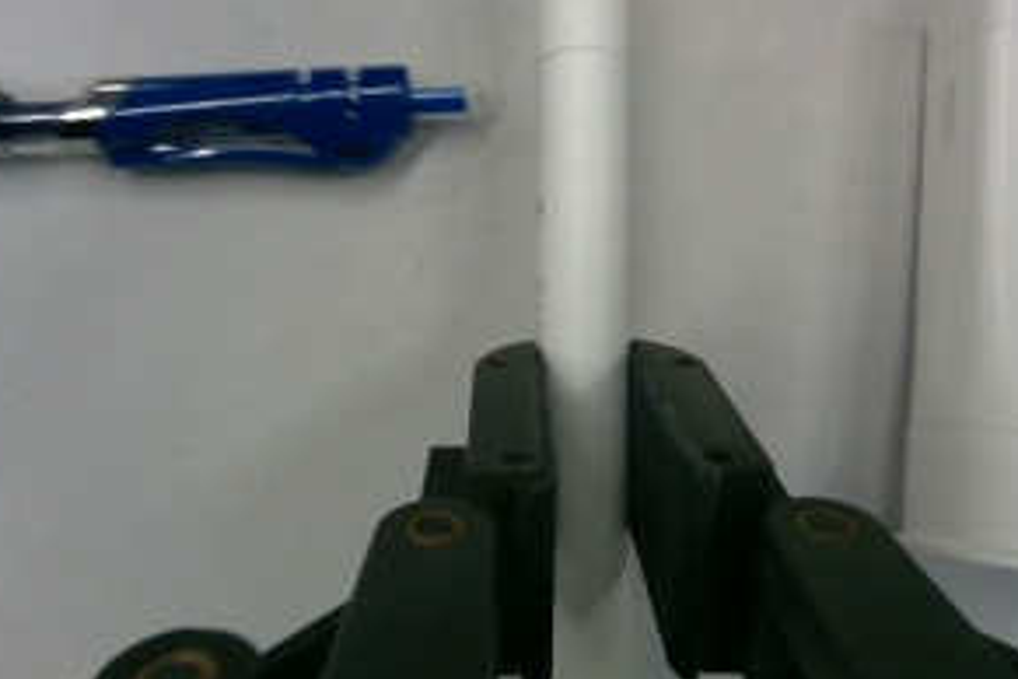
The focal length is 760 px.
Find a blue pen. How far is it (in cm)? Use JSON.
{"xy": [323, 117], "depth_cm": 12.2}
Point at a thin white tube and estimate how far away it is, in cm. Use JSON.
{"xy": [585, 1], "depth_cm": 9.2}
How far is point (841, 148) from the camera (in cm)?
13.4
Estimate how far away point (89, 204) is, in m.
0.132
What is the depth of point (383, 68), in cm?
12.3
